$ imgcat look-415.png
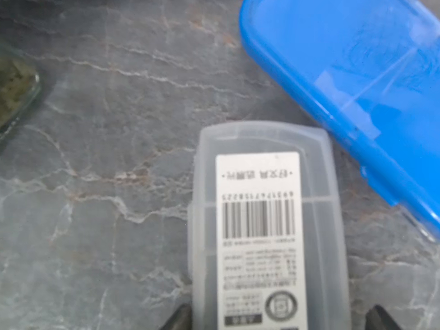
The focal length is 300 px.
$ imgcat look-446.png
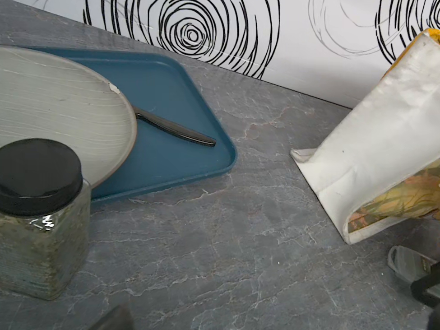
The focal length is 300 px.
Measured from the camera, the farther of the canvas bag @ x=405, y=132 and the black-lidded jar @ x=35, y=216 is the canvas bag.
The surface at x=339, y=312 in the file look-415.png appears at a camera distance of 8.2 centimeters.
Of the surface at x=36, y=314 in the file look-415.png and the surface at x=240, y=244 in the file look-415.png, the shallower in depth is the surface at x=240, y=244 in the file look-415.png.
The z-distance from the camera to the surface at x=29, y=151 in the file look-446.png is 19.2 centimeters.
